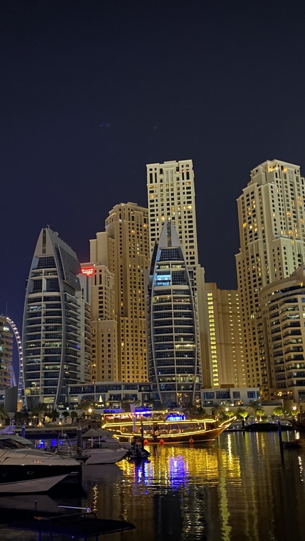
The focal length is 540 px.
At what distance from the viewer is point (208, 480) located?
45.4 metres

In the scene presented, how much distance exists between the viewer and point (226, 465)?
5816cm

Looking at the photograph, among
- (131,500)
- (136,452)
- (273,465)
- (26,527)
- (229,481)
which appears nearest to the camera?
(26,527)

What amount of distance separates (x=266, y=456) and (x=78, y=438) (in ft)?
80.4

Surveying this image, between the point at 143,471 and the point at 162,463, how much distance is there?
787 cm

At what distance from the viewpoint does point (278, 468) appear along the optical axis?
54062mm

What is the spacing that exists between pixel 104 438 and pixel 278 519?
2109 inches

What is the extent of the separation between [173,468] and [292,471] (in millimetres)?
12542

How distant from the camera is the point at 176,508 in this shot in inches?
1298

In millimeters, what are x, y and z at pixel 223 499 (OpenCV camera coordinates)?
(4694, 15086, 35500)

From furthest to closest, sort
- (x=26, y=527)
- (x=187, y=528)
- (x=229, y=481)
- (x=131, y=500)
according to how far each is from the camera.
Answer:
(x=229, y=481) → (x=131, y=500) → (x=187, y=528) → (x=26, y=527)

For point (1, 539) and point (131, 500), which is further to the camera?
point (131, 500)

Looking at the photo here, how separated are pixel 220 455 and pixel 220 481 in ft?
92.5

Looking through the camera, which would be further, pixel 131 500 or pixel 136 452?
pixel 136 452

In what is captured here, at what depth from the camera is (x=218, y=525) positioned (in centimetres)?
2791

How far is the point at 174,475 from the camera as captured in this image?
164 feet

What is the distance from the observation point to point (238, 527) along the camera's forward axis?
2716 centimetres

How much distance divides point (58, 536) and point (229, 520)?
913 centimetres

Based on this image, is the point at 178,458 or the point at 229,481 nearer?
the point at 229,481

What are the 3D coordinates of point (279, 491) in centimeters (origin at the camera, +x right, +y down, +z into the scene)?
(915, 1592, 3881)

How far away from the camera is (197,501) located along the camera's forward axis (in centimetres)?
3512

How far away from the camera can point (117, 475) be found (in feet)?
175

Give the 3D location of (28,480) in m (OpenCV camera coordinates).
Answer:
(-8.83, 15.02, 38.47)
